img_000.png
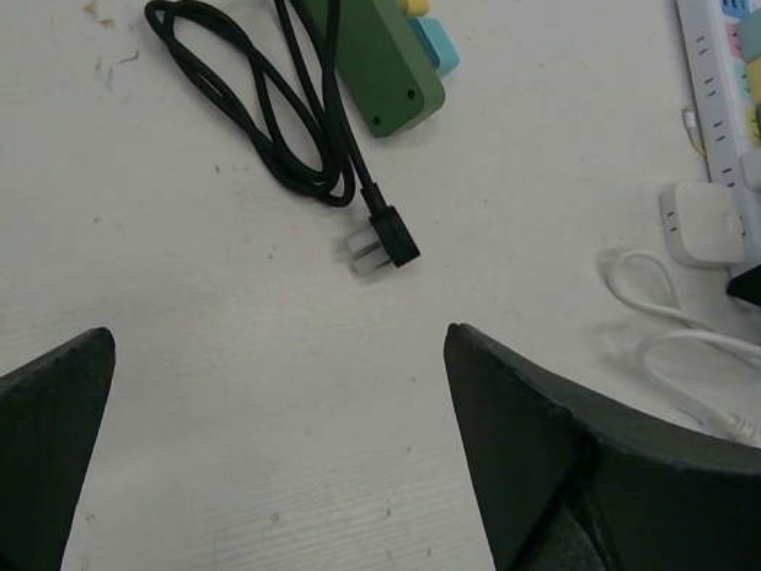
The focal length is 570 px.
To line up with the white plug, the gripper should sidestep right.
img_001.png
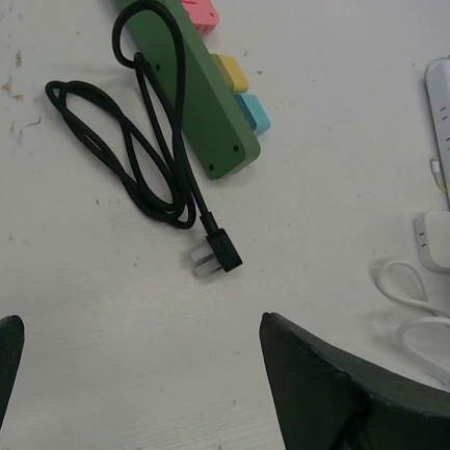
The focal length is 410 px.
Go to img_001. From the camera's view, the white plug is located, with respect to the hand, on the right.
